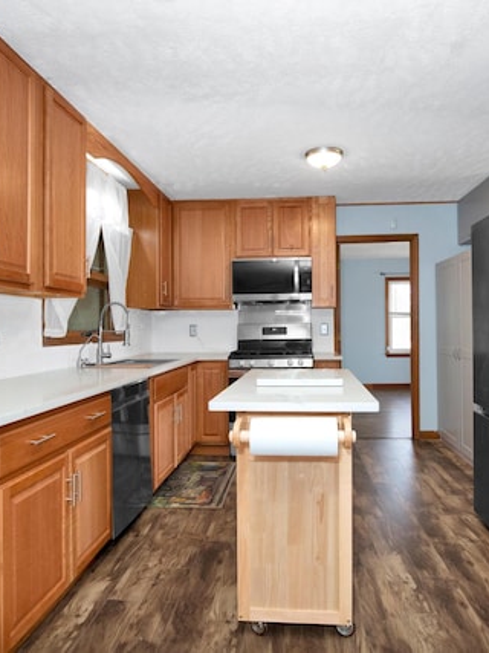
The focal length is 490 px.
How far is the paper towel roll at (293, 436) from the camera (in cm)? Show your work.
Opposite edges: (248, 436), (339, 436)
Real size: about 29.8 cm
Size in pixels = 339 - 248 = 91 px
Distance = focal length * real size / size in pixels = 490 * 29.8 / 91 = 160.5 cm
